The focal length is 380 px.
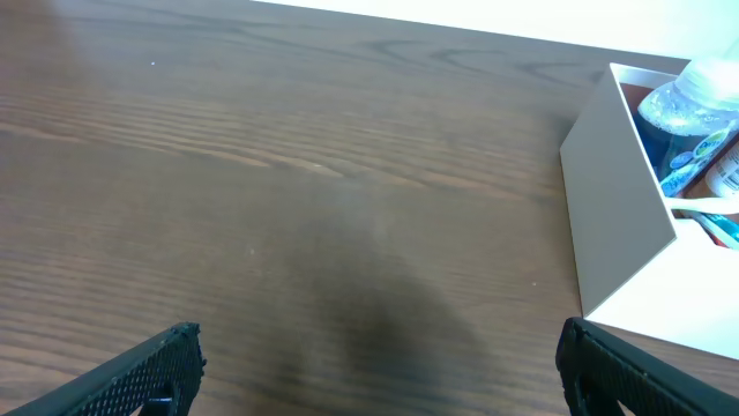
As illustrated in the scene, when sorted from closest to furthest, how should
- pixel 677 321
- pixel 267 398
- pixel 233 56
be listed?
pixel 267 398 → pixel 677 321 → pixel 233 56

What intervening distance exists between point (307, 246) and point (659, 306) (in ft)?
0.73

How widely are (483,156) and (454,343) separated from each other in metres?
0.19

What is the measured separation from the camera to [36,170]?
0.29 m

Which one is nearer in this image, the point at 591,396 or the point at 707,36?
the point at 591,396

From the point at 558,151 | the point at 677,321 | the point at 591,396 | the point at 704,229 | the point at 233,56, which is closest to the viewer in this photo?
the point at 591,396

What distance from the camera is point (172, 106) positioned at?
14.15 inches

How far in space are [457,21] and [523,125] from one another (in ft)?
0.81

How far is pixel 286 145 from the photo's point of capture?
0.34m

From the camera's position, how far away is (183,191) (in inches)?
11.41

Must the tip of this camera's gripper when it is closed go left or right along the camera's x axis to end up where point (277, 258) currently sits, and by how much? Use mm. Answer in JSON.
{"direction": "left", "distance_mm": 64}

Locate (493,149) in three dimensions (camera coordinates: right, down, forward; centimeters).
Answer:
(11.7, -5.7, 36.3)

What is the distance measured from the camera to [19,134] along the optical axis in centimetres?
31.5

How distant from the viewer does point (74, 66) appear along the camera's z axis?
1.282 feet

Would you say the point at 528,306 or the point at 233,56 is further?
the point at 233,56

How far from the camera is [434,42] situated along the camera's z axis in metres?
0.51

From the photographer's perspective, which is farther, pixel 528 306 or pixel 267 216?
pixel 267 216

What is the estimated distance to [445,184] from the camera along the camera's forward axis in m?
0.32

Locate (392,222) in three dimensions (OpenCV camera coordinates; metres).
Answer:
(0.015, 0.010, 0.288)

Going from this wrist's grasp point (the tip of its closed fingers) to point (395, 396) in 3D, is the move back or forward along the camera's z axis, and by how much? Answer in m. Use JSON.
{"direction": "forward", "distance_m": 0.110}

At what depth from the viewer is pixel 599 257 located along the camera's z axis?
243 millimetres

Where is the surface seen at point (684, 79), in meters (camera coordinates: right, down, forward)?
(0.203, -0.085, 0.242)

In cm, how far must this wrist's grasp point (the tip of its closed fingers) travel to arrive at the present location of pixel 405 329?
14.4

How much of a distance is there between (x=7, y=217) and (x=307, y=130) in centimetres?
23.0

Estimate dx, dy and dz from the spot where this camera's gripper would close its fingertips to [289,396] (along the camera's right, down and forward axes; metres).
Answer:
(-0.044, 0.067, 0.105)

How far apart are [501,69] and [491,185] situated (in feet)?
0.74

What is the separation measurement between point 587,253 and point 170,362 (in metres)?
0.27
